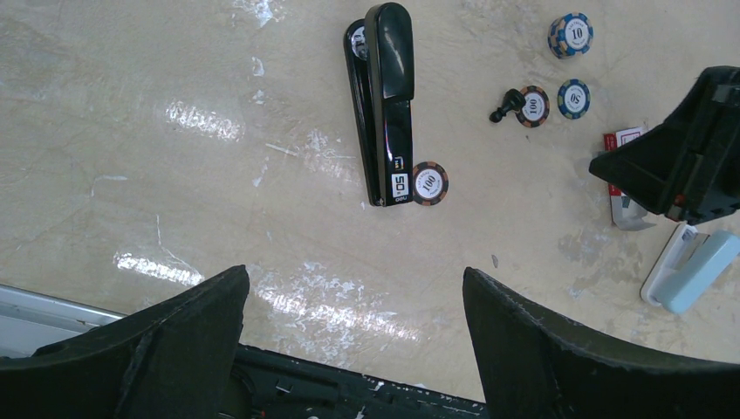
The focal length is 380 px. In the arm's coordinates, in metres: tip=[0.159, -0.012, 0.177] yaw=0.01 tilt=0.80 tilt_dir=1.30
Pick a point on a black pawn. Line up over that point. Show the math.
Black pawn: pixel (512, 104)
Spot straight below the gripper: (305, 225)
Offset right in the picture: about 0.186 m
Offset up in the picture: about 0.109 m
Picture right, in the arm's axes = (cos(yaw), sin(yaw)) = (cos(0.01), sin(0.01)) = (1.000, 0.010)
Picture up, in the arm's axes = (-sin(yaw), cos(yaw)) = (-0.010, 1.000)
Move = offset right * picture right + offset up * picture up = 0.186 * (1.000, 0.010) + 0.109 * (-0.010, 1.000) = (0.185, 0.111) m
Target = tip + move = (0.159, -0.012) + (0.185, 0.111) = (0.344, 0.099) m
Length of the move = sqrt(0.185^2 + 0.111^2) = 0.216 m
Lined up already (within 0.02 m)? 0.216 >= 0.02, so no
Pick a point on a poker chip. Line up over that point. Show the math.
Poker chip: pixel (430, 175)
Spot straight below the gripper: (305, 225)
Offset right in the picture: about 0.111 m
Offset up in the picture: about 0.044 m
Picture right, in the arm's axes = (cos(yaw), sin(yaw)) = (cos(0.01), sin(0.01)) = (1.000, 0.010)
Picture up, in the arm's axes = (-sin(yaw), cos(yaw)) = (-0.010, 1.000)
Move = offset right * picture right + offset up * picture up = 0.111 * (1.000, 0.010) + 0.044 * (-0.010, 1.000) = (0.111, 0.045) m
Target = tip + move = (0.159, -0.012) + (0.111, 0.045) = (0.270, 0.033) m
Length of the move = sqrt(0.111^2 + 0.045^2) = 0.120 m
Lined up already (within 0.02 m)? 0.120 >= 0.02, so no
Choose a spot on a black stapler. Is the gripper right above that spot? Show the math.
Black stapler: pixel (379, 41)
Spot straight below the gripper: (305, 225)
Offset right in the picture: about 0.040 m
Offset up in the picture: about 0.129 m
Picture right, in the arm's axes = (cos(yaw), sin(yaw)) = (cos(0.01), sin(0.01)) = (1.000, 0.010)
Picture up, in the arm's axes = (-sin(yaw), cos(yaw)) = (-0.010, 1.000)
Move = offset right * picture right + offset up * picture up = 0.040 * (1.000, 0.010) + 0.129 * (-0.010, 1.000) = (0.039, 0.129) m
Target = tip + move = (0.159, -0.012) + (0.039, 0.129) = (0.198, 0.117) m
Length of the move = sqrt(0.039^2 + 0.129^2) = 0.135 m
Lined up (within 0.02 m)? 0.135 >= 0.02, so no
